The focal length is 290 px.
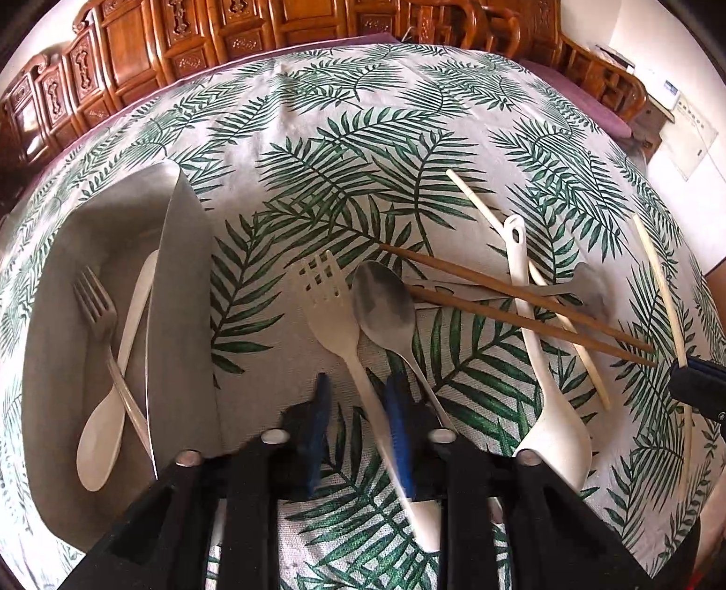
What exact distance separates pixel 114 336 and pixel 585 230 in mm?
353

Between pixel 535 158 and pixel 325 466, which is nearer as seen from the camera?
pixel 325 466

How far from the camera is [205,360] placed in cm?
12.4

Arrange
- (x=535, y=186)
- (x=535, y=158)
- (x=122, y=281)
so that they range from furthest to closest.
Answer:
(x=535, y=158)
(x=535, y=186)
(x=122, y=281)

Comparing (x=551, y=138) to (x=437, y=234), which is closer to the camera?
(x=437, y=234)

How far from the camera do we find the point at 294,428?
0.08m

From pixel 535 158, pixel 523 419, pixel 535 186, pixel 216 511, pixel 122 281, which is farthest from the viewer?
pixel 535 158

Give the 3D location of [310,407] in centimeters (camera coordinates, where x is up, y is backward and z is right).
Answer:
(-4.0, -9.6, -1.8)

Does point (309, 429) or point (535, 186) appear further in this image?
point (535, 186)

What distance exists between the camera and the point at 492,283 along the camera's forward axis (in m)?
0.15

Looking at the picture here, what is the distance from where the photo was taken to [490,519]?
0.04m

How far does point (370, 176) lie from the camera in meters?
0.19

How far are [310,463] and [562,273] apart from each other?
0.602 ft

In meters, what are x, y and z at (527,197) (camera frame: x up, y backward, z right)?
(0.077, -0.190, 0.128)

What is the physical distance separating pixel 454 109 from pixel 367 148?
132 millimetres

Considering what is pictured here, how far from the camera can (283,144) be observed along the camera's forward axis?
0.21 metres

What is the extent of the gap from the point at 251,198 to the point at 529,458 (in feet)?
0.69

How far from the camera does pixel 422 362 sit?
0.13 metres

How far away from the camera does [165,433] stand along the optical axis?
7.3 centimetres

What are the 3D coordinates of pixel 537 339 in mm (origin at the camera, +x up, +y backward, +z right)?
(-23, -135, 96)

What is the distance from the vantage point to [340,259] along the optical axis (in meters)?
0.16

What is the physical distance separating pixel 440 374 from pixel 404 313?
0.03 metres

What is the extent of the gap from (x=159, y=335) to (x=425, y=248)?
0.14 m
